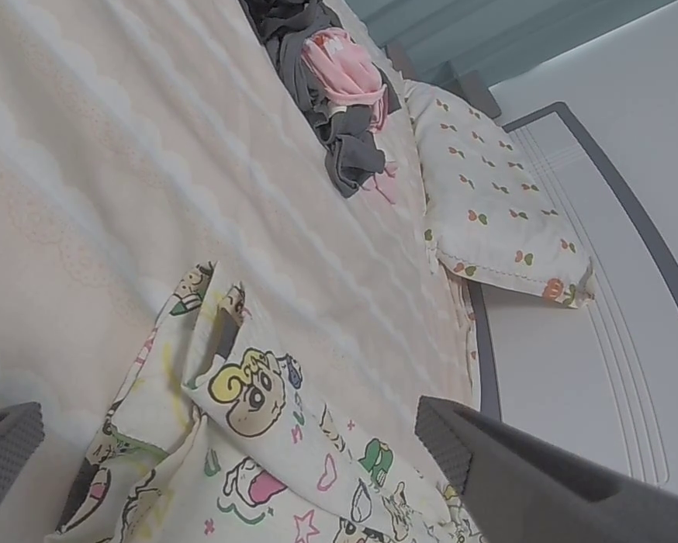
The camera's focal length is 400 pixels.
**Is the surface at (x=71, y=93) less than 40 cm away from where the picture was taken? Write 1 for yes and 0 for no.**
1

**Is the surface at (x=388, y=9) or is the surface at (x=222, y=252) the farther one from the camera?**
The surface at (x=388, y=9)

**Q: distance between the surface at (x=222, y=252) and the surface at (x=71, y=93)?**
About 12.9 cm

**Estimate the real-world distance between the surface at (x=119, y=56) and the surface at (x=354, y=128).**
About 28.7 cm

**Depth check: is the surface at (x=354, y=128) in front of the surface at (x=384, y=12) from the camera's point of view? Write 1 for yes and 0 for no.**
1

